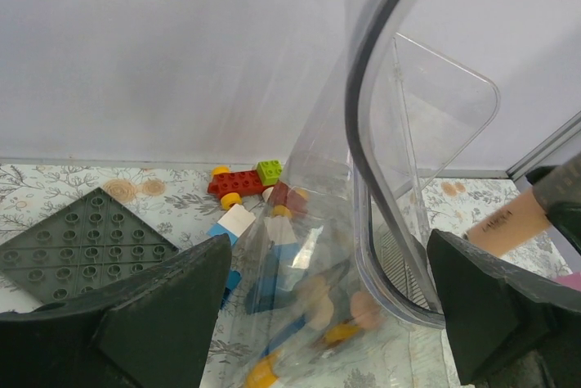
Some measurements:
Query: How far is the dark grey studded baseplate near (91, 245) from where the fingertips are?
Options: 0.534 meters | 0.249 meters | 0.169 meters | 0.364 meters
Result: 0.364 meters
